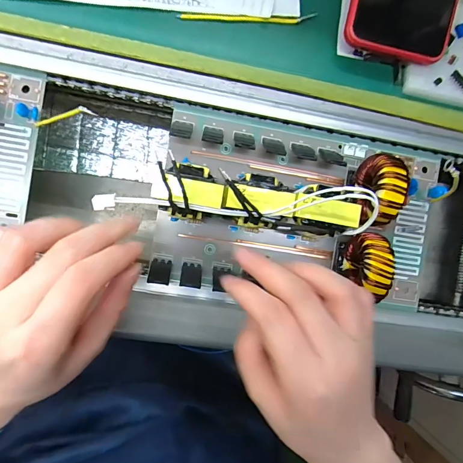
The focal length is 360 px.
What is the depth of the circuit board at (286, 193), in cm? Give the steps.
Endpoints: (90, 199), (421, 254)
Physical size ≈ 24.5 cm
Apparent size = √((421 − 90)² + (254 − 199)²) = 336 px
Distance = focal length × physical size / apparent size = 360 × 24.5 / 336 = 26.2 cm
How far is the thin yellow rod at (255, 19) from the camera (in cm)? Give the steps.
Endpoints: (178, 18), (311, 18)
Physical size ≈ 9.9 cm
Apparent size = 311 − 178 = 133 px
Distance = focal length × physical size / apparent size = 360 × 9.9 / 133 = 26.8 cm
